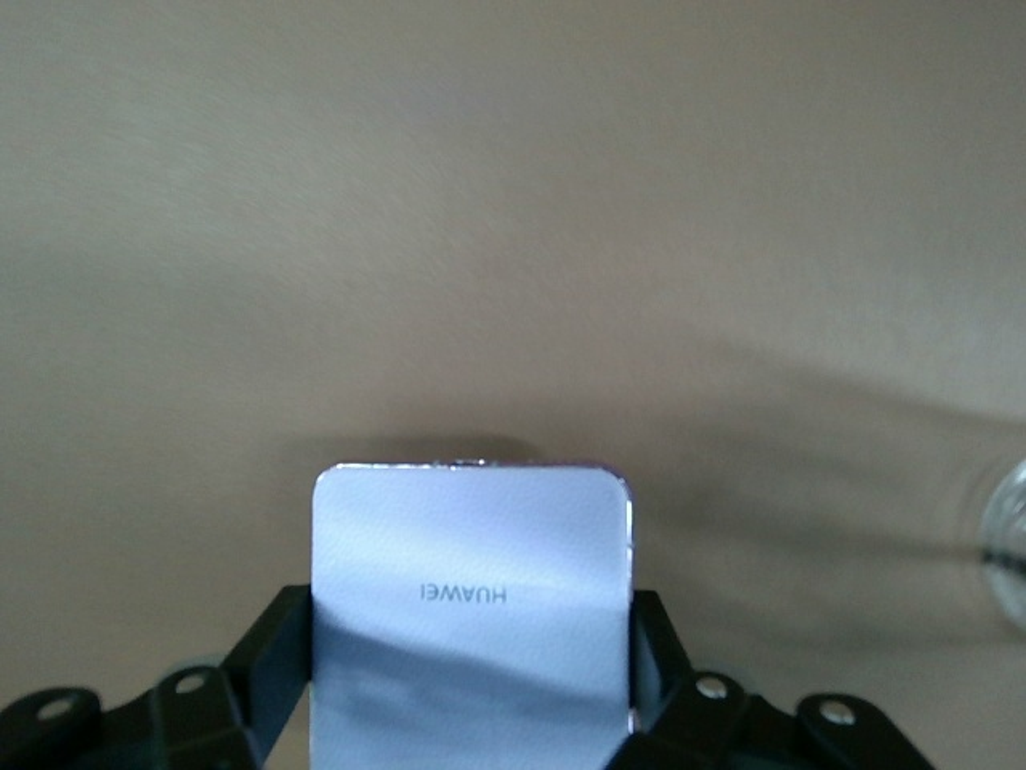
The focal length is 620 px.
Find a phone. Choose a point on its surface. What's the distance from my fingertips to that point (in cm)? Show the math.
Where the fingertips would meet: pixel (476, 613), depth ~ 16.4 cm
Phone: pixel (472, 584), depth ~ 13.6 cm
Forward = object depth - fingertip depth = 13.6 - 16.4 = -2.8 cm
Right of the fingertips ~ 0.1 cm
Down from the fingertips ~ -1.6 cm
Straight-line distance = sqrt(forward**2 + right**2 + down**2) = sqrt((-2.8)**2 + 0.1**2 + (-1.6)**2) = 3.2 cm
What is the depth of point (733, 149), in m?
0.171
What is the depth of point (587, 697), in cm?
13.3
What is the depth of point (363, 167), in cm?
17.0
